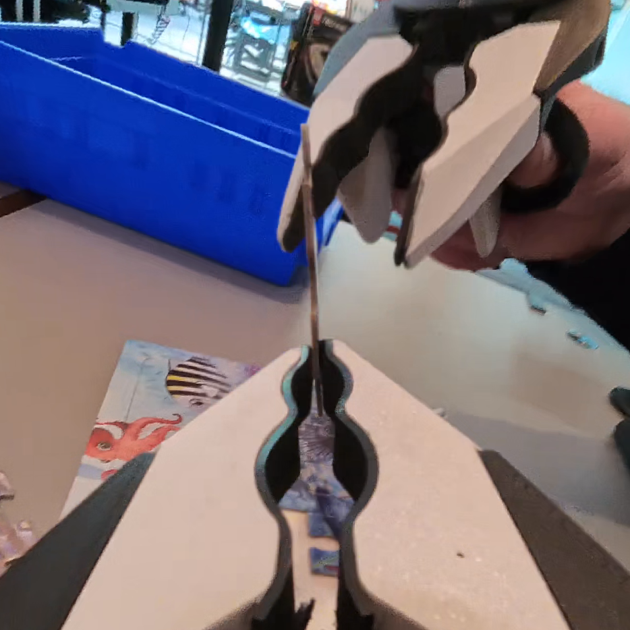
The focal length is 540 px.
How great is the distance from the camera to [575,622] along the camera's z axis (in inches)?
2.41

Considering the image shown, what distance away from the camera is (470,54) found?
0.199 meters

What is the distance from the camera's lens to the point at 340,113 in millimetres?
199

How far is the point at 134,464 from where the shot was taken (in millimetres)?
90

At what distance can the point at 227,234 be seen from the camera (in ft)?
1.474

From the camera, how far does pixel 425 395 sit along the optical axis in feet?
1.269

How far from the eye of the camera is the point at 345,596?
0.069m

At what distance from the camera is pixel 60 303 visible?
1.127 feet

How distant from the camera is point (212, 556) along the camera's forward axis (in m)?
0.071
